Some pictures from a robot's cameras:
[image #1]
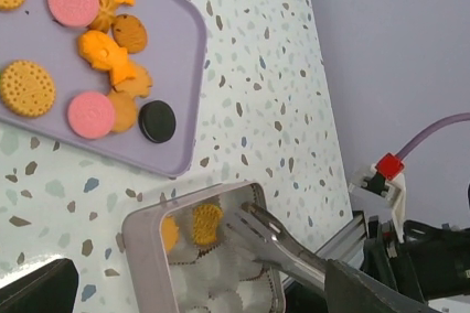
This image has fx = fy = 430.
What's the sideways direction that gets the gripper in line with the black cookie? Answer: left
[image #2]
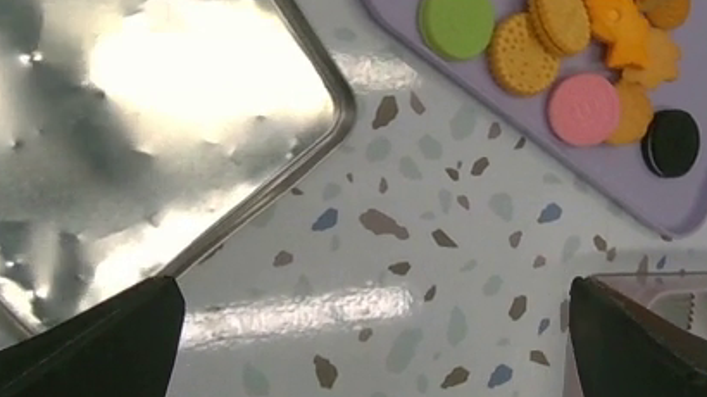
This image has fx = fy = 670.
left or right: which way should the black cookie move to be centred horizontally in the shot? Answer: left
